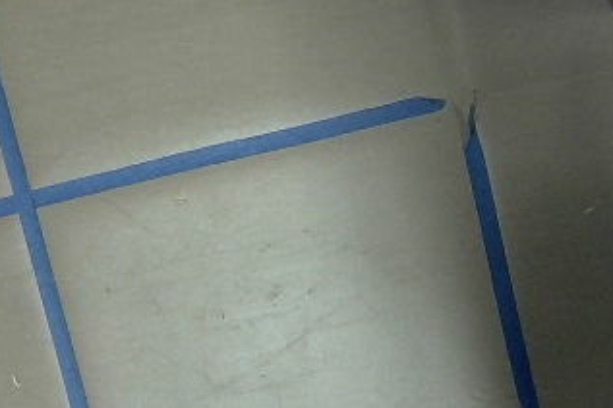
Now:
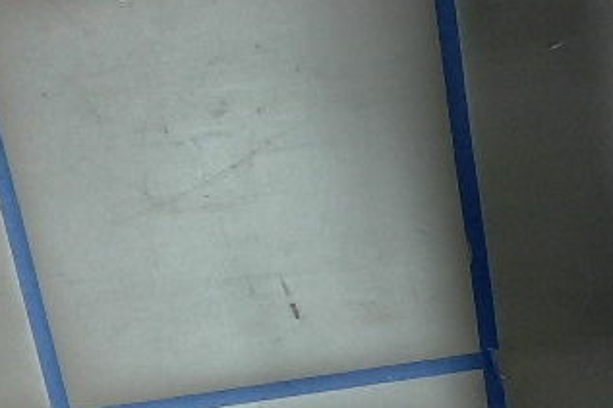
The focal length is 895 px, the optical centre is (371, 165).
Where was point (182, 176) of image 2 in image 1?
[240, 359]
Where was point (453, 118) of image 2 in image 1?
[496, 286]
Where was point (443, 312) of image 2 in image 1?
out of view
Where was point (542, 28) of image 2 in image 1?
[573, 194]
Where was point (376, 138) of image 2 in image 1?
[423, 309]
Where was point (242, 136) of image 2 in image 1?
[295, 316]
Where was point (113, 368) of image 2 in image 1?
out of view
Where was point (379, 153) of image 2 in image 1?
[428, 324]
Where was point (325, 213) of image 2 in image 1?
[380, 386]
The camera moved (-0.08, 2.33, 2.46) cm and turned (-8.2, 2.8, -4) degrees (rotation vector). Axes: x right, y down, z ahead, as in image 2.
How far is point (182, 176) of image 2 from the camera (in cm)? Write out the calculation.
Match in image 1: (240, 359)
Lens distortion: small
Corrected for the turn = (240, 359) rotated by (8.2, -2.8, 4) degrees = (189, 218)
Shift in y = 218 - 176 = 42 px
Pixels from centre = 218 - 165 = 53 px
Depth = (focal length × move down - pixels from centre × move ahead) / shift = (895 × 2.33 - 53 × 2.46) / 42 = (2085.35 - 130.38) / 42 = 1954.97 / 42 = 46.5 cm
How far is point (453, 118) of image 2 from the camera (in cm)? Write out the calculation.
Match in image 1: (496, 286)
Lens distortion: small
Corrected for the turn = (496, 286) rotated by (8.2, -2.8, 4) degrees = (447, 164)
Shift in y = 164 - 118 = 46 px
Pixels from centre = 164 - 165 = -1 px
Depth = (focal length × move down - pixels from centre × move ahead) / shift = (895 × 2.33 - (-1) × 2.46) / 46 = (2085.35 - (-2.46)) / 46 = 2087.81 / 46 = 45.4 cm
